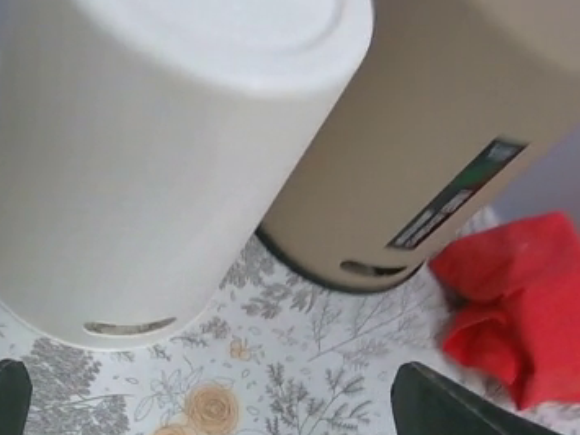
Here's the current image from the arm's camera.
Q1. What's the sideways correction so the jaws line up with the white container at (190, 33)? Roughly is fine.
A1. 9 mm to the left

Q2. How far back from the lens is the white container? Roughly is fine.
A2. 242 mm

